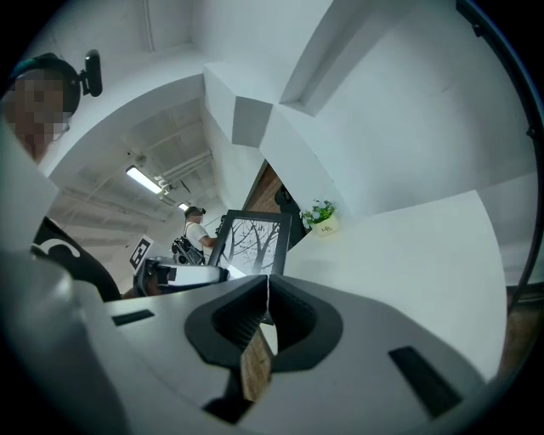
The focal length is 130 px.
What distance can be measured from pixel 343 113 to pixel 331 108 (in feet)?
0.24

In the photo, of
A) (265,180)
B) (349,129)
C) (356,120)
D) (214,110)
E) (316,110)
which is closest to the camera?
(356,120)

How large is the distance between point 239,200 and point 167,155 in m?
1.87

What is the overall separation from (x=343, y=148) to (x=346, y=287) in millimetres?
641

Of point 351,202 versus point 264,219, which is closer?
point 264,219

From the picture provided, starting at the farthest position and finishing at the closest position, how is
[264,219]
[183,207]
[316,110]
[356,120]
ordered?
[183,207], [316,110], [356,120], [264,219]

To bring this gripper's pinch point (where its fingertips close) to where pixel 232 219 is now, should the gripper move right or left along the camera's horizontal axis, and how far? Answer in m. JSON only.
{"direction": "left", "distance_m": 0.057}

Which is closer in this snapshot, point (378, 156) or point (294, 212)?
point (378, 156)

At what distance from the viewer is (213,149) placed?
7.462 ft

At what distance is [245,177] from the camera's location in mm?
1704

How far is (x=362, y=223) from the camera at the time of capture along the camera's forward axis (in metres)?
0.49

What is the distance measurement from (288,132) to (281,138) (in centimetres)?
7.2

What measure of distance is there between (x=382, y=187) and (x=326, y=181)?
0.28 metres

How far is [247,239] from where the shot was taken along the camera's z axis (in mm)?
187

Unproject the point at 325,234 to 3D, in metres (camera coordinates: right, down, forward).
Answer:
(0.265, 0.099, 0.600)

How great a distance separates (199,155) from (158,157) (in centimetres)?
87.8

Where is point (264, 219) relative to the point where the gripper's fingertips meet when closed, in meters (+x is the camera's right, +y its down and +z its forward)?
(-0.003, -0.046, 0.092)

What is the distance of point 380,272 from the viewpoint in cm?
23.5

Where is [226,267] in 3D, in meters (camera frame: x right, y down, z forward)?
(-0.063, 0.074, 0.169)

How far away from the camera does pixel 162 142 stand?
172.0 cm

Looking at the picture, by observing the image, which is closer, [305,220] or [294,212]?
[305,220]

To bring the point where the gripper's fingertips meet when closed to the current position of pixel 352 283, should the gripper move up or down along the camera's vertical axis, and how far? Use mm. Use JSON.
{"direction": "down", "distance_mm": 119}

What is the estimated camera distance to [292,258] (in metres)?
0.62

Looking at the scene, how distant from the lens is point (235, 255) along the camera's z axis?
0.581 feet

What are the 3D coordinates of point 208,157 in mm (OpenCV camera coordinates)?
(-1431, -1313, 2634)

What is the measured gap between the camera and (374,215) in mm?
466

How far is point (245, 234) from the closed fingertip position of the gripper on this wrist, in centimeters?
9.4
